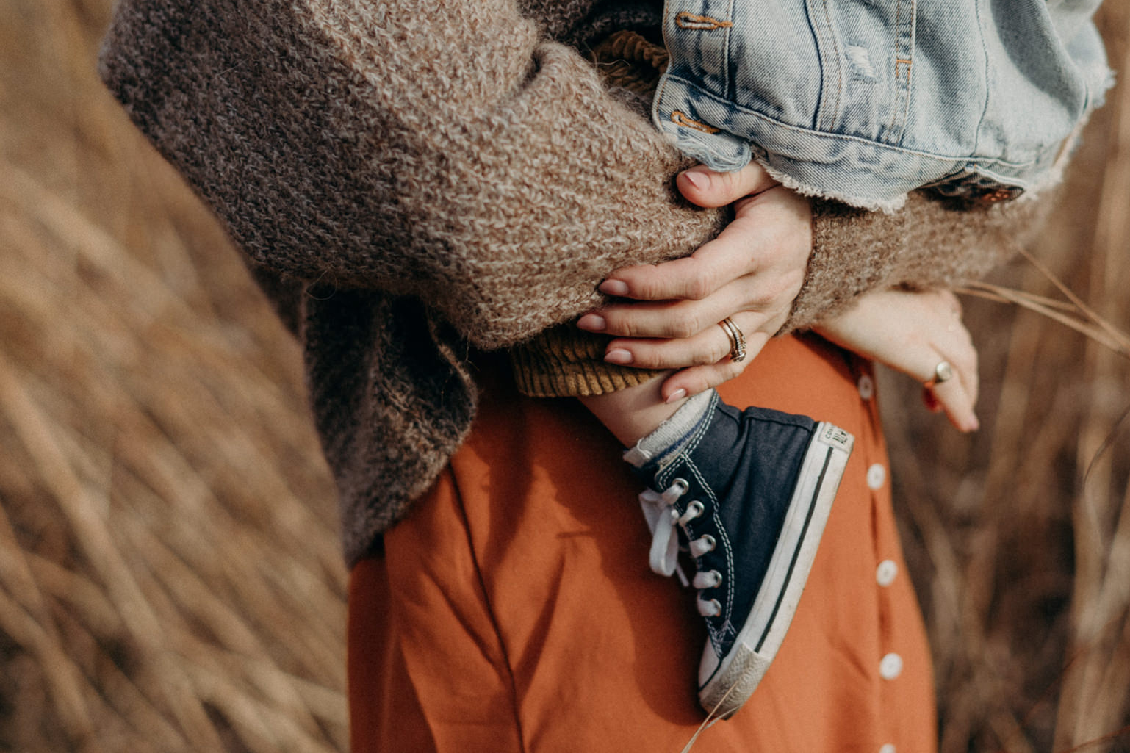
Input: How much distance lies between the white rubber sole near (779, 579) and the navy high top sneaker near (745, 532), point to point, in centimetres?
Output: 2.5 centimetres
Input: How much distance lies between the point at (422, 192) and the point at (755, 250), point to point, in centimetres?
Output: 14.7 centimetres
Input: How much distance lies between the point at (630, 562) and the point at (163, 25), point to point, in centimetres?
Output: 31.0 centimetres
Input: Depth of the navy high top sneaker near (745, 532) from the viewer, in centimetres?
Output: 47.2 centimetres
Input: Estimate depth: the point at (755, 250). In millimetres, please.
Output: 466 millimetres
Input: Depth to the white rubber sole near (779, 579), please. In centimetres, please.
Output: 46.7 centimetres
